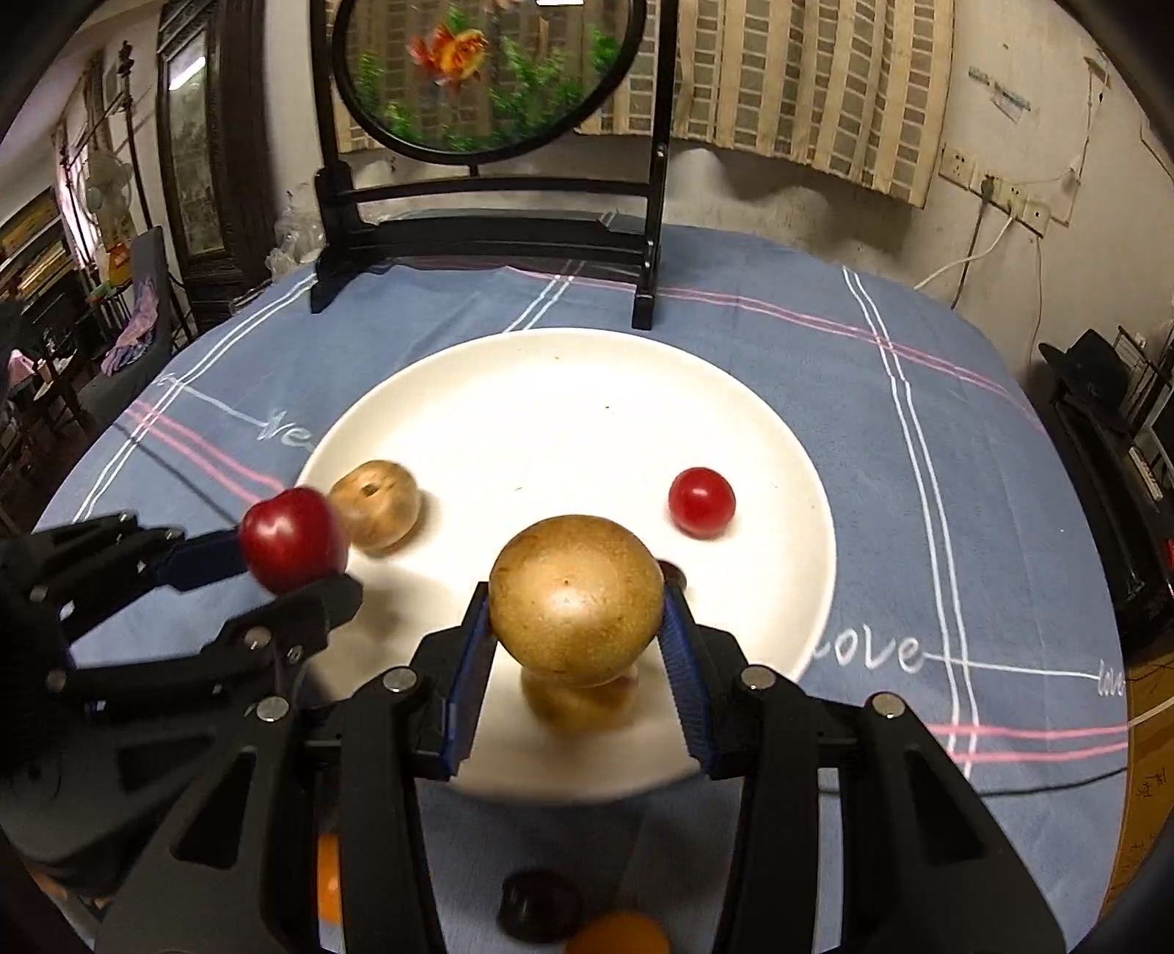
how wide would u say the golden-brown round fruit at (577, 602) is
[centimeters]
4.3
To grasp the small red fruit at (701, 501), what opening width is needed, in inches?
1.3
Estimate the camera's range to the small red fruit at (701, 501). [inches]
7.7
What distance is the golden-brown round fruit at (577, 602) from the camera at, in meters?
0.099
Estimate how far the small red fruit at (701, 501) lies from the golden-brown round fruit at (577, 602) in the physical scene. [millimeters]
113
